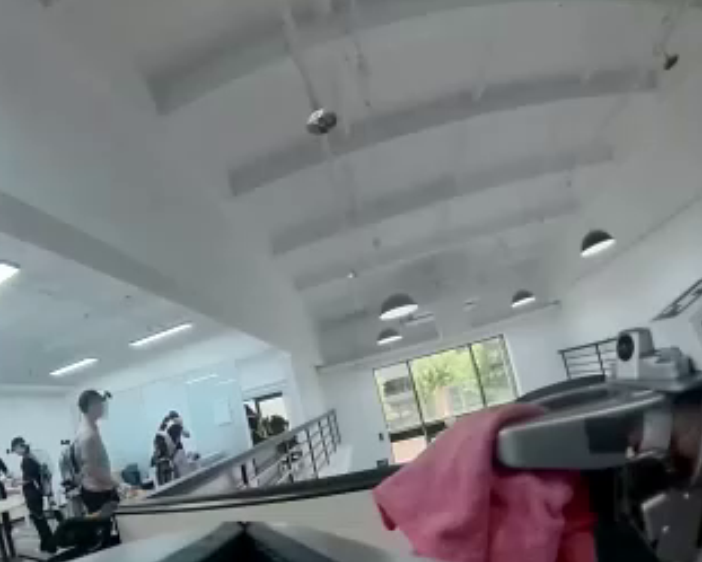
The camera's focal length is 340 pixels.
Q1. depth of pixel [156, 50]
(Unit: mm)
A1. 2013 mm

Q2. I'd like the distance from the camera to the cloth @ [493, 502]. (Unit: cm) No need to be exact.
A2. 18 cm

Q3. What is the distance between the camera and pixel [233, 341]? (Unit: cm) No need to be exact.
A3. 567 cm

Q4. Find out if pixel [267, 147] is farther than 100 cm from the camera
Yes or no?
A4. yes

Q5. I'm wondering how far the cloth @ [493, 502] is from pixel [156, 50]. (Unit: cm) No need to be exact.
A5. 291 cm

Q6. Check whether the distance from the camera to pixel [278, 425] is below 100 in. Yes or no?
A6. no

